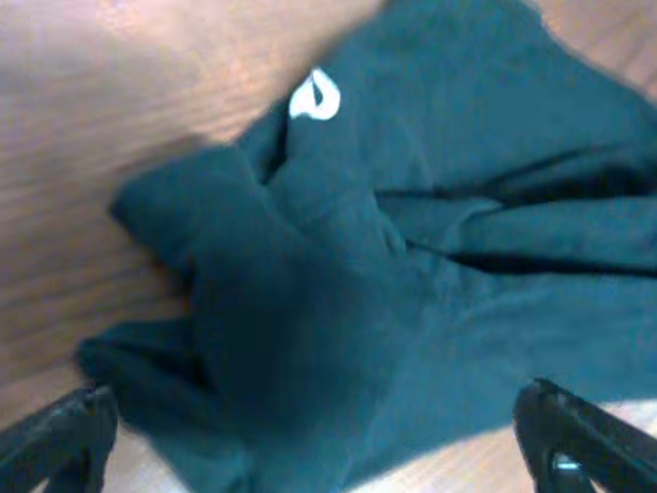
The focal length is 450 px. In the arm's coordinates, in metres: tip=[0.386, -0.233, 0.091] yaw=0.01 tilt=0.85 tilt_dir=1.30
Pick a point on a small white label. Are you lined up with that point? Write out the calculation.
Small white label: at (315, 96)
Going straight down, the gripper lands at: (254, 405)
Error right in the picture ≈ 0.019 m
Error up in the picture ≈ 0.133 m
Picture right, in the arm's axes = (cos(yaw), sin(yaw)) = (cos(0.01), sin(0.01)) = (1.000, 0.010)
Picture up, in the arm's axes = (-sin(yaw), cos(yaw)) = (-0.010, 1.000)
Move = error right * picture right + error up * picture up = 0.019 * (1.000, 0.010) + 0.133 * (-0.010, 1.000) = (0.018, 0.133) m
Target = tip + move = (0.386, -0.233) + (0.018, 0.133) = (0.404, -0.100) m
Length of the move = sqrt(0.018^2 + 0.133^2) = 0.134 m
Lined up (within 0.02 m)? 0.134 >= 0.02, so no
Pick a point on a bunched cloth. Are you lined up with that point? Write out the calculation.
Bunched cloth: at (289, 315)
Going straight down, the gripper lands at: (254, 405)
Error right in the picture ≈ 0.010 m
Error up in the picture ≈ 0.032 m
Picture right, in the arm's axes = (cos(yaw), sin(yaw)) = (cos(0.01), sin(0.01)) = (1.000, 0.010)
Picture up, in the arm's axes = (-sin(yaw), cos(yaw)) = (-0.010, 1.000)
Move = error right * picture right + error up * picture up = 0.010 * (1.000, 0.010) + 0.032 * (-0.010, 1.000) = (0.010, 0.032) m
Target = tip + move = (0.386, -0.233) + (0.010, 0.032) = (0.396, -0.201) m
Length of the move = sqrt(0.010^2 + 0.032^2) = 0.034 m
Lined up (within 0.02 m)? 0.034 >= 0.02, so no
